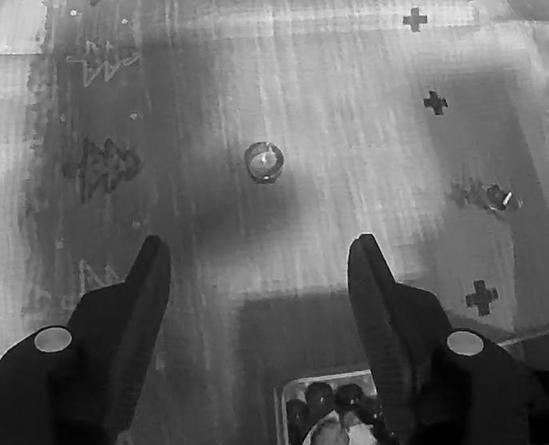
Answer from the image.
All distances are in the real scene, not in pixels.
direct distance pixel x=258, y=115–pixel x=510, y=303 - 7.0 inches
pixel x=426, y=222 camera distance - 10.3 inches
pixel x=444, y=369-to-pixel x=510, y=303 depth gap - 6.9 inches
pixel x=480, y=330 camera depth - 9.8 inches
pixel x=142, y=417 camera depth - 8.2 inches
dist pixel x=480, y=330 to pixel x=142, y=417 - 7.0 inches
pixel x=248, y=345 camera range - 9.2 inches
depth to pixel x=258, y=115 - 10.5 inches
